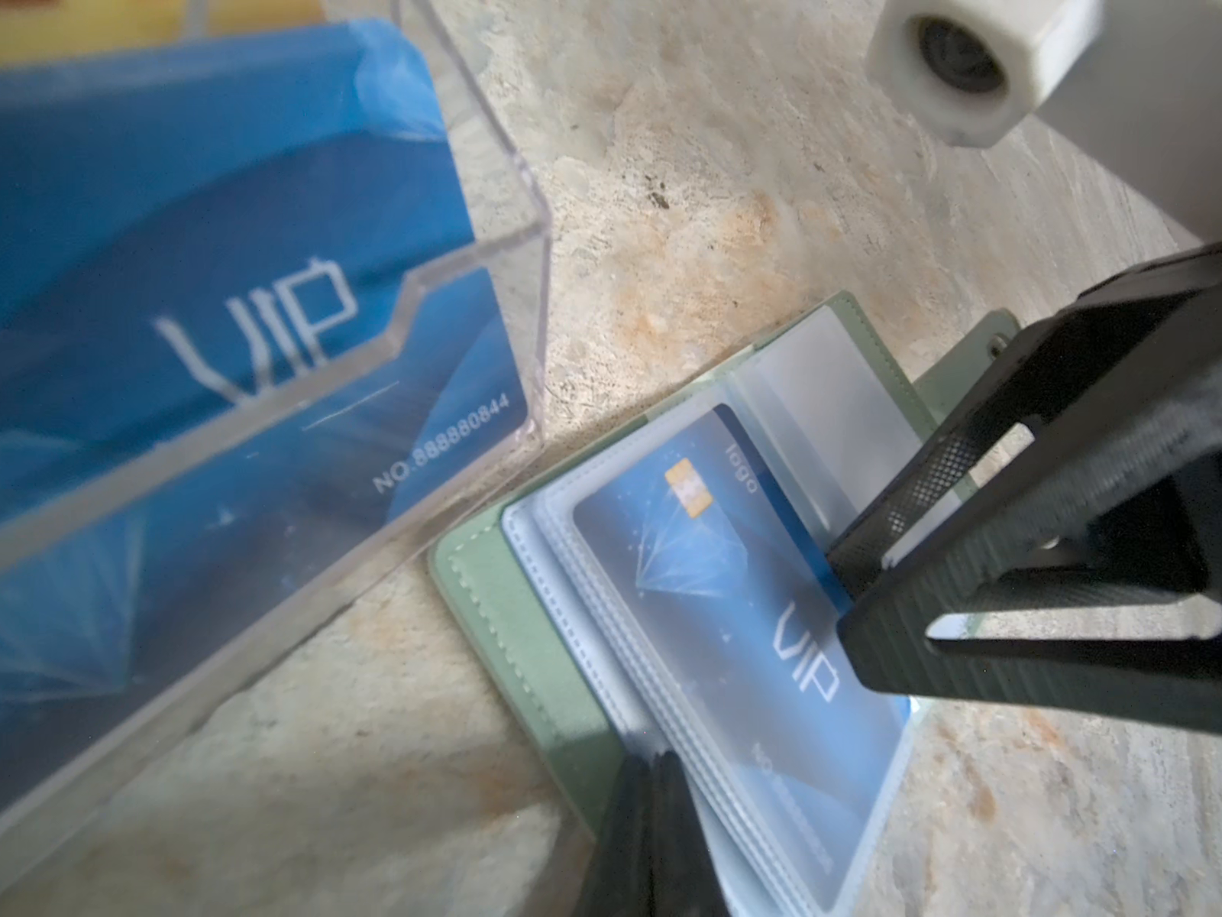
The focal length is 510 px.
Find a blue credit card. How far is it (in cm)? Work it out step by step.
Location: (707, 552)
Edge pixels: (647, 455), (869, 821)
Size in the image = √((869 - 647)² + (821 - 455)²) = 428 px
Physical size ≈ 8.7 cm
Distance = focal length × physical size / size in the image = 510 × 8.7 / 428 = 10.4 cm
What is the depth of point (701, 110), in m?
0.175
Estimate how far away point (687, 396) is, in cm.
12.7
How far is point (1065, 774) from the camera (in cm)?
16.9
